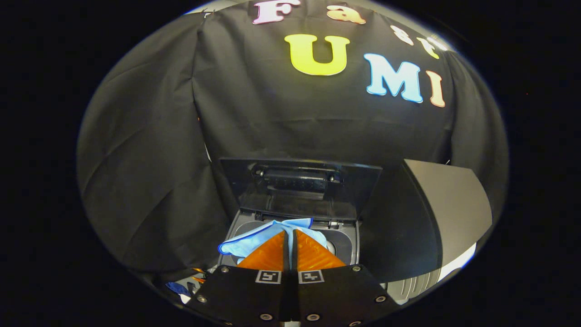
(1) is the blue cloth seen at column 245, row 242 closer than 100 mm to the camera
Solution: No
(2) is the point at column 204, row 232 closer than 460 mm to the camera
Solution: No
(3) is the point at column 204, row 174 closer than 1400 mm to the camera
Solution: Yes
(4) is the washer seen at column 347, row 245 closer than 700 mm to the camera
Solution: Yes
